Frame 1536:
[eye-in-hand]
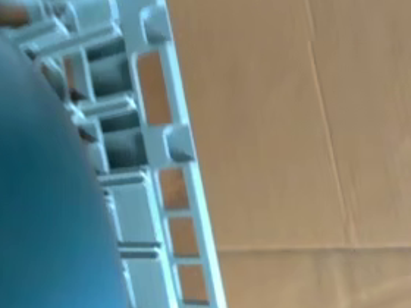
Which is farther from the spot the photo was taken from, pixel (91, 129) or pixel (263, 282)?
The more distant is pixel (263, 282).
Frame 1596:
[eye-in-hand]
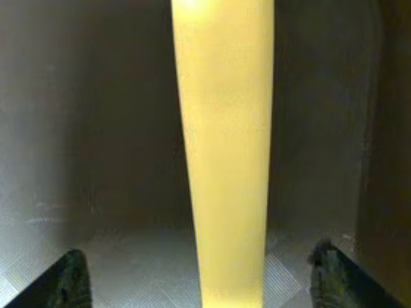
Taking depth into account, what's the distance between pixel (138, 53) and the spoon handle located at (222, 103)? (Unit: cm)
roughly 2.3 cm
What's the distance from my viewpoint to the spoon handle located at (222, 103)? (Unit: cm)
10.3 cm, roughly.
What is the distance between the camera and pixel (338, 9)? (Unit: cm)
Close to 11.0 cm.
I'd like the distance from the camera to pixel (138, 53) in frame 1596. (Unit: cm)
Roughly 10.8 cm from the viewpoint.
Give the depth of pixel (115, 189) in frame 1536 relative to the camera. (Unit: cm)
Pixel (115, 189) in frame 1536 sits about 40.2 cm away.
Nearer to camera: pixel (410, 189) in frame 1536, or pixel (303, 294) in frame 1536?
Pixel (410, 189) in frame 1536, by the look of it.
